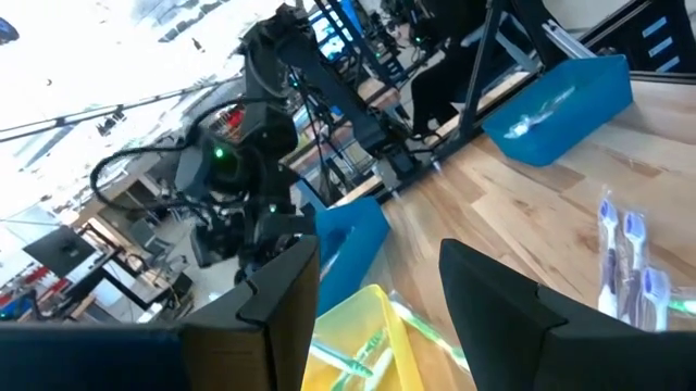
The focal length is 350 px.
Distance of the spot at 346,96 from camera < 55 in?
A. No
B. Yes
B. Yes
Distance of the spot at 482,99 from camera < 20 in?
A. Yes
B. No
B. No
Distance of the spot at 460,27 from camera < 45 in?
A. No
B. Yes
A. No
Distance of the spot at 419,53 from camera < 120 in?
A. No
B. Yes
B. Yes
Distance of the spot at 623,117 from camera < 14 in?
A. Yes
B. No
B. No
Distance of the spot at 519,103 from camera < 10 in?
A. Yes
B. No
B. No
